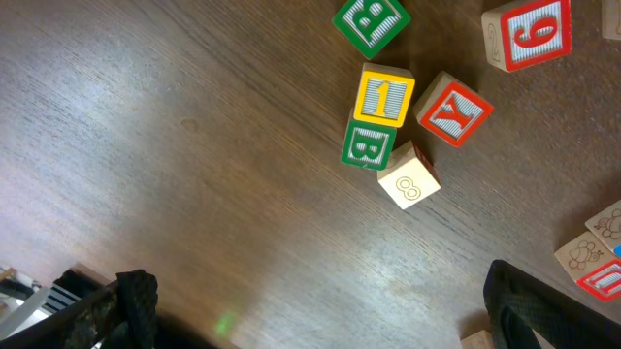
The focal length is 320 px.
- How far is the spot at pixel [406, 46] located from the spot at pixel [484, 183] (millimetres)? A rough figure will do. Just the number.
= 116
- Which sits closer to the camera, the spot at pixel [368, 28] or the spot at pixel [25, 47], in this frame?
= spot at pixel [368, 28]
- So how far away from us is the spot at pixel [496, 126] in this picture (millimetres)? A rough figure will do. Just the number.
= 210
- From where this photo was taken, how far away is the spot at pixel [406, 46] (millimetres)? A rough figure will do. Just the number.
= 197
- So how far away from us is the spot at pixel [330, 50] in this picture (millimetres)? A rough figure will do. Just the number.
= 206
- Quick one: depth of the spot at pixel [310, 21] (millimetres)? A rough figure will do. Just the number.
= 200
